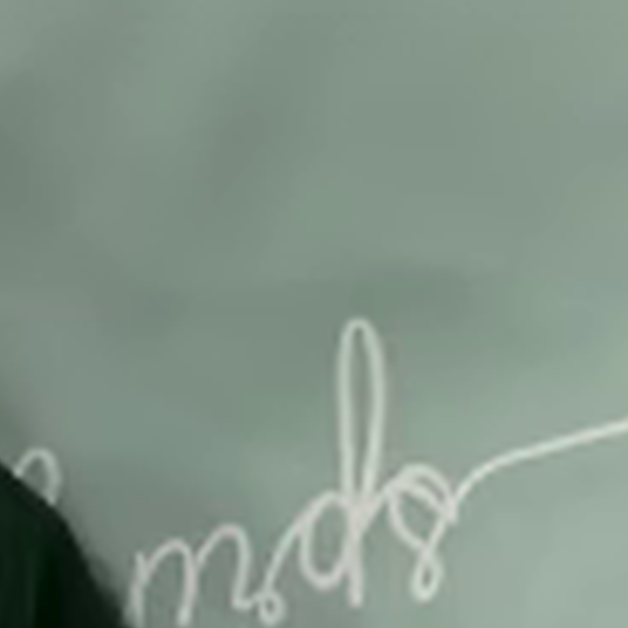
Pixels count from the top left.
### is pixel [488, 331] closer than 10 cm to the camera
(yes/no)
No

### Compute the depth of pixel [317, 296] in camera coordinates. I need it in centimeters.
24.8 cm

### How far is pixel [290, 269] away from pixel [583, 419]? I need it in centimeters.
5.2 cm

### What's the distance to pixel [242, 324] from the camera position? I need it in centimeters.
25.5 cm

